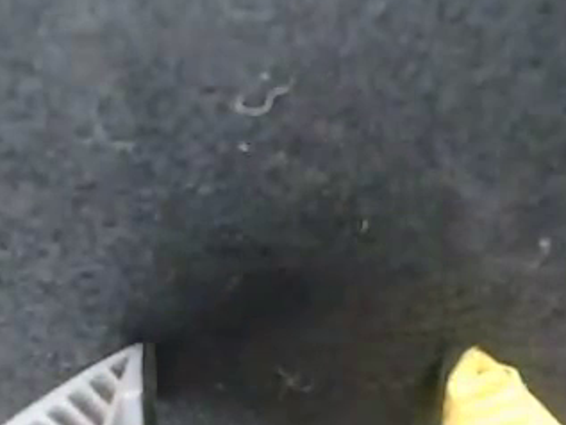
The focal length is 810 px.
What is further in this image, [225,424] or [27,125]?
[225,424]

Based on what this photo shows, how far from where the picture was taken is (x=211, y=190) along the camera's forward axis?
96 millimetres

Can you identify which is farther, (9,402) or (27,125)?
(9,402)

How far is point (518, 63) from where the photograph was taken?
9.1 centimetres

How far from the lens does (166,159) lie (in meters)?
0.094

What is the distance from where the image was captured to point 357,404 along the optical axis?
0.117 meters

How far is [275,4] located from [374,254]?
0.112 ft

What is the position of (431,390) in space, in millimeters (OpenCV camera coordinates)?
(21, 25, 116)

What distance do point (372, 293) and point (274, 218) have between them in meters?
0.017

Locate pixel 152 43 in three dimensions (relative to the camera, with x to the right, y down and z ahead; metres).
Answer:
(-0.014, -0.018, 0.086)

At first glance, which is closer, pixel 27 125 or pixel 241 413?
pixel 27 125

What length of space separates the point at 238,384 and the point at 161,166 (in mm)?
36

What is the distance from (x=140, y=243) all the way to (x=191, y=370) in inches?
0.88

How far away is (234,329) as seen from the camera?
108mm

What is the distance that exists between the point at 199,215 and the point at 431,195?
0.028 m

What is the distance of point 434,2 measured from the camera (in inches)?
3.41

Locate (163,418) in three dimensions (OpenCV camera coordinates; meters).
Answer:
(-0.017, 0.030, 0.116)

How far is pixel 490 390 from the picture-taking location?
0.105 m

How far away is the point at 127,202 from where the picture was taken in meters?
0.096

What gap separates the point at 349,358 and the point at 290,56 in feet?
0.145

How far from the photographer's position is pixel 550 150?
0.318 feet
